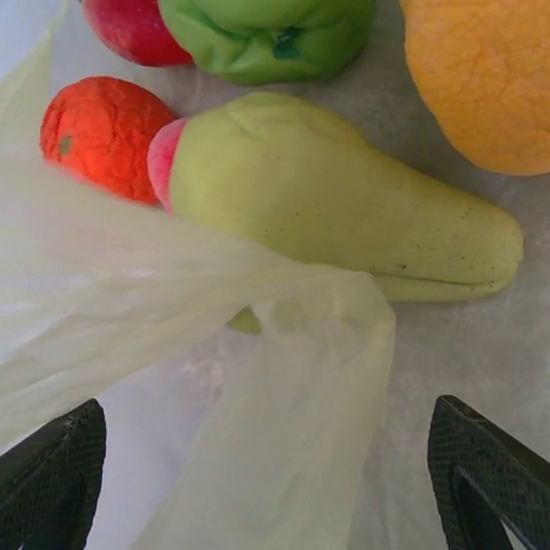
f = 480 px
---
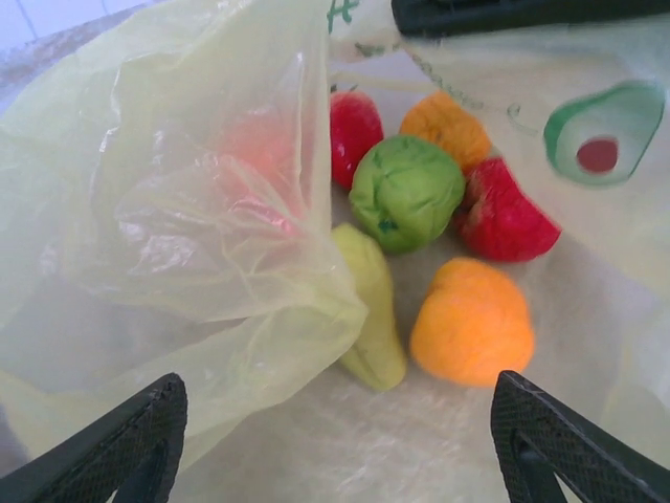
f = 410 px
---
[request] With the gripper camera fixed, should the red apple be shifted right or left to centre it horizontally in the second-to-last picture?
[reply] Right
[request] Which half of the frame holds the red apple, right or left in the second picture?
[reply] Right
